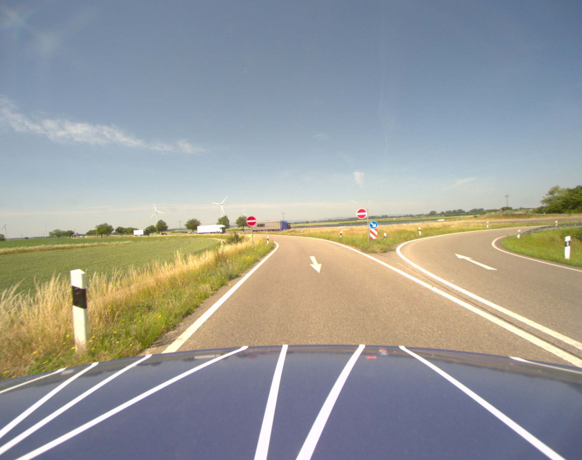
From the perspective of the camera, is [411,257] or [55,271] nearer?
[411,257]

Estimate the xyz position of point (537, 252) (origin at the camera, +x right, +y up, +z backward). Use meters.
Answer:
(13.89, -1.27, -13.16)

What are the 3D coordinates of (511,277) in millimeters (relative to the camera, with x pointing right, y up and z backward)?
(7112, -1512, -7504)

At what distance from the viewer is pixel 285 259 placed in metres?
12.9

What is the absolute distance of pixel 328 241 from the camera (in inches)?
1038

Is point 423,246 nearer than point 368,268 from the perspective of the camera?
No

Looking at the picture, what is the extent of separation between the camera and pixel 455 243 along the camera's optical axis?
19757 millimetres

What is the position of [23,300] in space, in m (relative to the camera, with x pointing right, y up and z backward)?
(-13.83, -3.61, -11.35)

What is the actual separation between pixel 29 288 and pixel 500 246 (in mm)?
32194

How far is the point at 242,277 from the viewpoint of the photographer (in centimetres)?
846

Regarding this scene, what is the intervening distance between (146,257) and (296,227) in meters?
48.2

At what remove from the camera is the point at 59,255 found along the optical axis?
30974 mm

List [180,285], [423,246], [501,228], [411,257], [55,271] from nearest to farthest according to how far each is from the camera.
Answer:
[180,285] → [411,257] → [423,246] → [55,271] → [501,228]

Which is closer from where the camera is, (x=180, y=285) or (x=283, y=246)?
(x=180, y=285)

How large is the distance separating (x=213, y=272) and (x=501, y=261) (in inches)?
522

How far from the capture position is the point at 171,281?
6826 mm

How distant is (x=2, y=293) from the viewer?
1282cm

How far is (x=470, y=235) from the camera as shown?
93.1 ft

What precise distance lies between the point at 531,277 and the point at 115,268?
2593cm

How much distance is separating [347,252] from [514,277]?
8278mm

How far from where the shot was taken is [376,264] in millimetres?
10111

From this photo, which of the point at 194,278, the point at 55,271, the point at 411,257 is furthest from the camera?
the point at 55,271

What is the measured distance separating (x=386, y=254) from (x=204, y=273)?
969 cm
